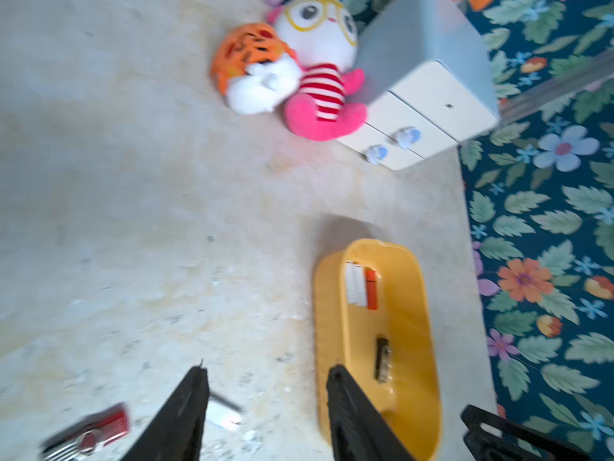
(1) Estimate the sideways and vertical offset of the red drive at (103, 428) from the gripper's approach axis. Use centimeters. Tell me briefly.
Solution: Go 13.7 centimeters to the left and 13.8 centimeters down.
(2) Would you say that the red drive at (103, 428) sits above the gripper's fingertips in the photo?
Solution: No.
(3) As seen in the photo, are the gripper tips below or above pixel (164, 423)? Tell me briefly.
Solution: The gripper tips appear above pixel (164, 423) in the photo.
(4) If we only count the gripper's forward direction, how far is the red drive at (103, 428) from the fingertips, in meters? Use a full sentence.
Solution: Depth-wise, along the approach, the red drive at (103, 428) lies in front of the fingers by 0.055 meters.
